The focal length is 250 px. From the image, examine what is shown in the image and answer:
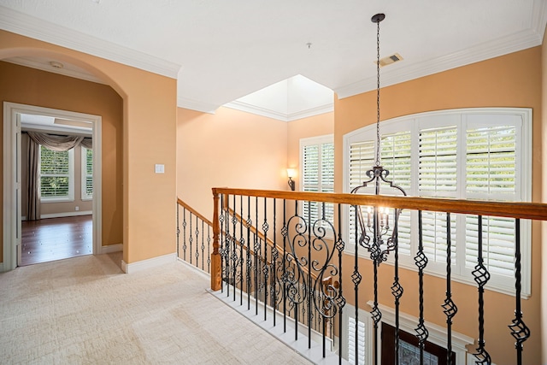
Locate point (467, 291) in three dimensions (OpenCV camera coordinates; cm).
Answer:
(231, 129, 299)

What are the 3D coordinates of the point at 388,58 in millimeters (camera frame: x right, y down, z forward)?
(1447, -1560, 3162)

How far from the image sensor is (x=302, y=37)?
2693 mm

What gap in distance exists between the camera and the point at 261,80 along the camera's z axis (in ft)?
12.4

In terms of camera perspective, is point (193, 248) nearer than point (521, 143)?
No

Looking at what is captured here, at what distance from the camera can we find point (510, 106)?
2727mm

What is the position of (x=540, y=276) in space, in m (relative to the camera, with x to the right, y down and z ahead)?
(2.71, 0.95, 2.54)

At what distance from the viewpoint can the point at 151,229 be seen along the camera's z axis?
10.3ft

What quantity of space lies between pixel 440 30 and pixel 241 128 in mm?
3832

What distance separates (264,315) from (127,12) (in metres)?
2.95

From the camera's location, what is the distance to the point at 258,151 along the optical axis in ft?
19.2

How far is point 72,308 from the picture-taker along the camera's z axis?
2195mm

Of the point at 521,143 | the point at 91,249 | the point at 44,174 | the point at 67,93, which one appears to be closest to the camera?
the point at 521,143

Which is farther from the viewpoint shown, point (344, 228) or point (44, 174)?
point (44, 174)

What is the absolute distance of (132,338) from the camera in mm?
1818

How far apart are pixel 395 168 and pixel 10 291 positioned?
15.3ft

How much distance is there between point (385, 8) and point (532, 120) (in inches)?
77.1

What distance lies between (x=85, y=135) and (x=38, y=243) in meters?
4.64

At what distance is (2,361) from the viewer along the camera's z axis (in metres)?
1.58

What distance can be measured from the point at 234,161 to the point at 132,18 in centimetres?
326

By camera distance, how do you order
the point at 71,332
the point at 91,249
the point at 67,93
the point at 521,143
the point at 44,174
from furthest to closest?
the point at 44,174 > the point at 91,249 > the point at 67,93 > the point at 521,143 > the point at 71,332

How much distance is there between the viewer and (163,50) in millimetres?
2947

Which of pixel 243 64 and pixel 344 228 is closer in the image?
pixel 243 64
